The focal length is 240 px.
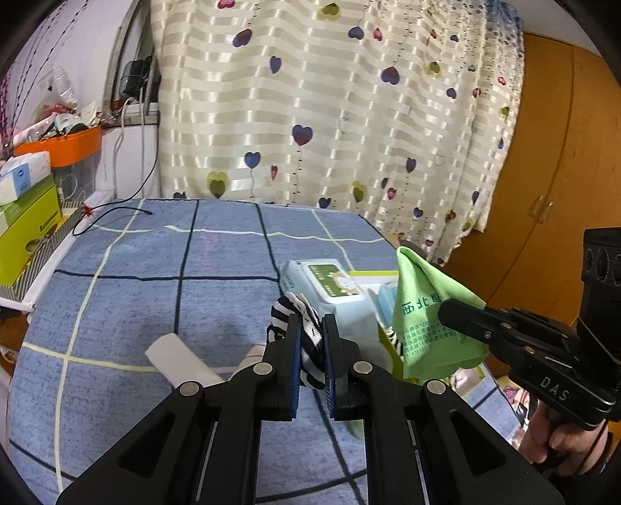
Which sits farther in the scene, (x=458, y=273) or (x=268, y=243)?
(x=458, y=273)

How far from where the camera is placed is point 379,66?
0.524 metres

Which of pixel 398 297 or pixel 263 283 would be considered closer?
pixel 398 297

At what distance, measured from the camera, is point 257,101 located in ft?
1.627

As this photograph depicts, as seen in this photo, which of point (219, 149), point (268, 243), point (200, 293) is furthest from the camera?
point (219, 149)

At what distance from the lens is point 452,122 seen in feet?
2.238

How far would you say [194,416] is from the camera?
5.4cm

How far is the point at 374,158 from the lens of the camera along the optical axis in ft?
2.349

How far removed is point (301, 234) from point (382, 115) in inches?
18.67

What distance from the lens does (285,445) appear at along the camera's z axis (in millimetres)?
191

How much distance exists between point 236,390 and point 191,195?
2.071ft

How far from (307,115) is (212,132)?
273 mm

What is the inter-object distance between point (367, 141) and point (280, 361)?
0.769 meters

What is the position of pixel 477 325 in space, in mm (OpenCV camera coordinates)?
(102, 39, 114)

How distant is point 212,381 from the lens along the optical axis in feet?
0.689

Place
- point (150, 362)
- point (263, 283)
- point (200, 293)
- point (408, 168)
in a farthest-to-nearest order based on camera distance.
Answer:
point (408, 168) > point (263, 283) > point (200, 293) > point (150, 362)

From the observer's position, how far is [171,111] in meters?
0.407

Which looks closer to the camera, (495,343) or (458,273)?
(495,343)

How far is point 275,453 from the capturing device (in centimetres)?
18.1

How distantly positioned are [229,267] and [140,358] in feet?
0.712

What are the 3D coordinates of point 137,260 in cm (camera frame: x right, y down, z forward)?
(-29.7, -0.1, 33.9)

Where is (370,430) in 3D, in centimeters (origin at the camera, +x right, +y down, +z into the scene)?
(1.8, 4.9, 5.4)

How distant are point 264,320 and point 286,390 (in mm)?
257
